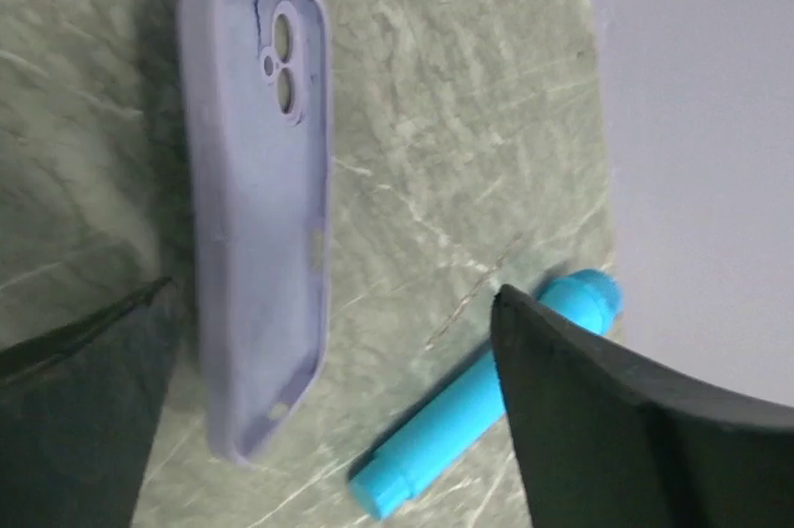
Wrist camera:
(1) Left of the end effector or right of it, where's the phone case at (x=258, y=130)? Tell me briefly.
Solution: Going by the photo, left.
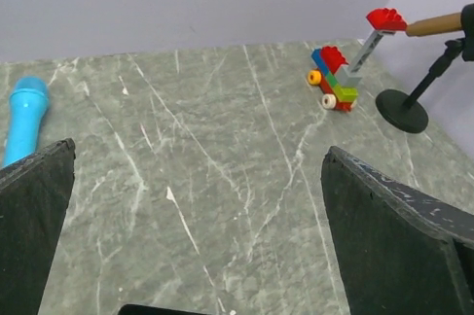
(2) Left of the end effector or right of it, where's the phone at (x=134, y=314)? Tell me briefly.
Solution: Going by the photo, left.
